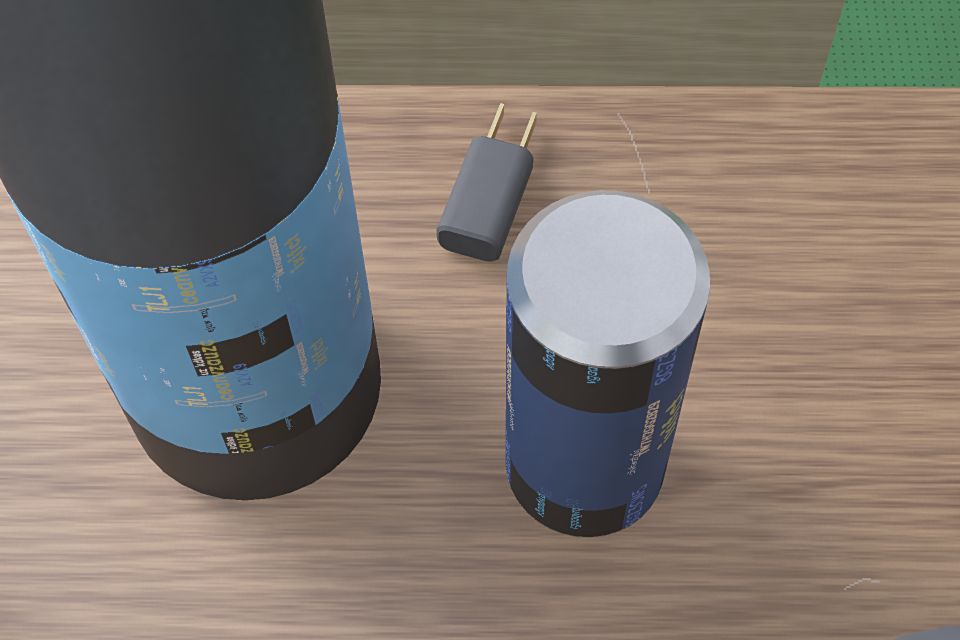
> What is the distance between the camera and the can at (x=598, y=357) (mm)?
385 millimeters
> I want the one farther from the camera, the spot at pixel (x=854, y=281) or the spot at pixel (x=648, y=241).
The spot at pixel (x=854, y=281)
> Which is farther out, the spot at pixel (x=279, y=422) or the spot at pixel (x=541, y=333)?
The spot at pixel (x=279, y=422)
